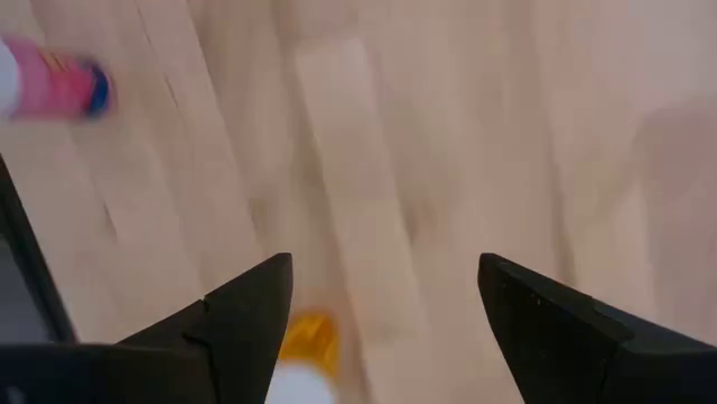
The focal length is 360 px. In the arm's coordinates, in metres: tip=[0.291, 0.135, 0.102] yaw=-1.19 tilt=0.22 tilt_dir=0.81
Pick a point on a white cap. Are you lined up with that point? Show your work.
White cap: at (299, 386)
Going straight down, the gripper lands at: (391, 207)
Error right in the image ≈ -0.041 m
Error up in the image ≈ -0.074 m
Image right, in the arm's axes = (cos(yaw), sin(yaw)) = (cos(-1.19), sin(-1.19)) = (0.372, -0.928)
Image up, in the arm's axes = (-sin(yaw), cos(yaw)) = (0.928, 0.372)
Move = error right × image right + error up × image up = -0.041 × (0.372, -0.928) + (-0.074) × (0.928, 0.372) = (-0.084, 0.011) m
Goal = tip + move = (0.291, 0.135) + (-0.084, 0.011) = (0.207, 0.146) m
Distance to move = √((-0.084)² + 0.011²) = 0.085 m
Lined up (within 0.02 m)? 0.085 ≥ 0.02, so no
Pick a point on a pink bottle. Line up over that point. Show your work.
Pink bottle: at (56, 83)
Going straight down, the gripper lands at: (391, 207)
Error right in the image ≈ -0.165 m
Error up in the image ≈ 0.066 m
Image right, in the arm's axes = (cos(yaw), sin(yaw)) = (cos(-1.19), sin(-1.19)) = (0.372, -0.928)
Image up, in the arm's axes = (-sin(yaw), cos(yaw)) = (0.928, 0.372)
Move = error right × image right + error up × image up = -0.165 × (0.372, -0.928) + 0.066 × (0.928, 0.372) = (0.000, 0.178) m
Goal = tip + move = (0.291, 0.135) + (0.000, 0.178) = (0.291, 0.313) m
Distance to move = √(0.000² + 0.178²) = 0.178 m
Already lined up (within 0.02 m)? 0.178 ≥ 0.02, so no
